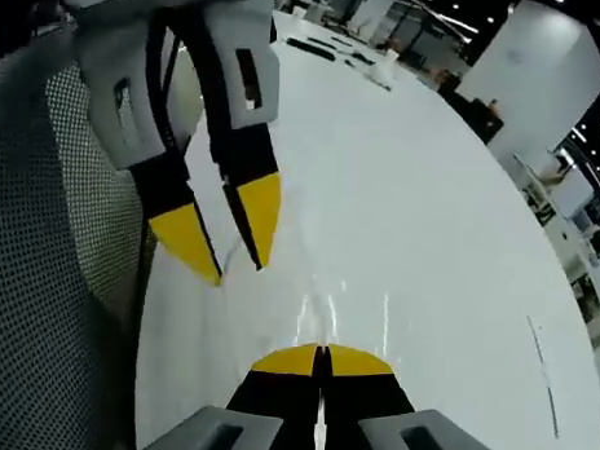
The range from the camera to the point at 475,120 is 77 inches.
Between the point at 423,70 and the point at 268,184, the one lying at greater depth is the point at 423,70.
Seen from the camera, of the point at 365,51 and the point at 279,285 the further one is the point at 365,51.
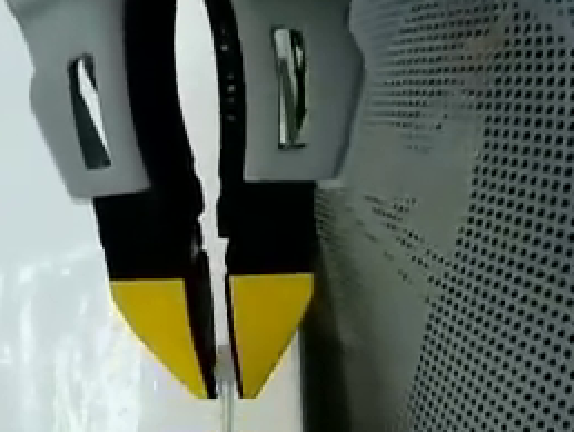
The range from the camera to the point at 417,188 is 6 inches.
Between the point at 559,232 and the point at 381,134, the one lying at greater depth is the point at 381,134.
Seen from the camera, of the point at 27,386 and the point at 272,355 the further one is the point at 27,386.
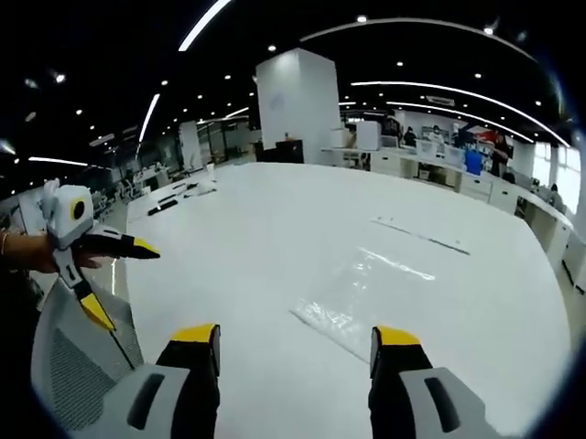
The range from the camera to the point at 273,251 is 16 inches.
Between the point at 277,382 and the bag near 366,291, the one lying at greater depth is the bag near 366,291.
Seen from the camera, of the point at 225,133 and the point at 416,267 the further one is the point at 225,133.
